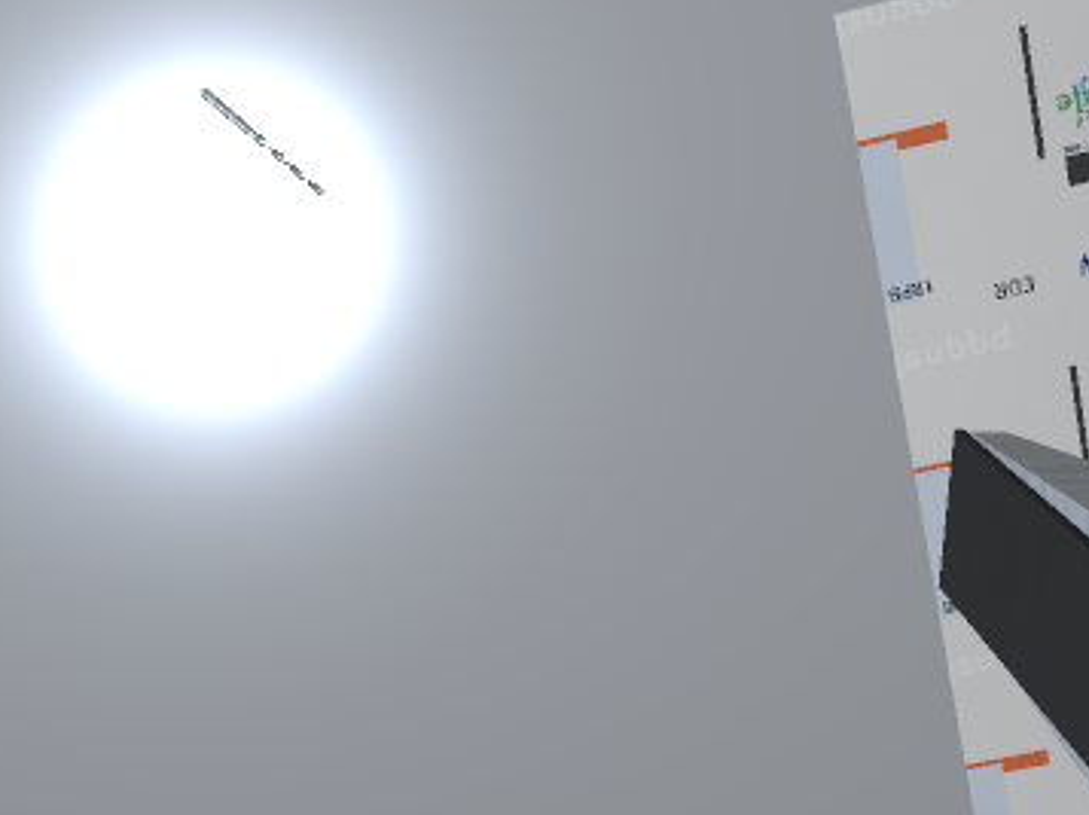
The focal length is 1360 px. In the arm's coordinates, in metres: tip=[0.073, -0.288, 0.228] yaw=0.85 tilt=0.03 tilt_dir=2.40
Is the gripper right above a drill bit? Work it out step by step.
Drill bit: pixel (257, 138)
Spot straight below the gripper: (421, 166)
Gap right in the image ~ -0.052 m
Gap up in the image ~ 0.009 m
Image right, in the arm's axes = (cos(yaw), sin(yaw)) = (cos(0.85), sin(0.85)) = (0.660, 0.751)
Image up, in the arm's axes = (-sin(yaw), cos(yaw)) = (-0.751, 0.660)
Move = gap right * image right + gap up * image up = -0.052 * (0.660, 0.751) + 0.009 * (-0.751, 0.660) = (-0.041, -0.033) m
New position = tip + move = (0.073, -0.288) + (-0.041, -0.033) = (0.032, -0.321) m
Length of the move = sqrt((-0.041)**2 + (-0.033)**2) = 0.053 m
Lined up (within 0.02 m)? 0.053 >= 0.02, so no
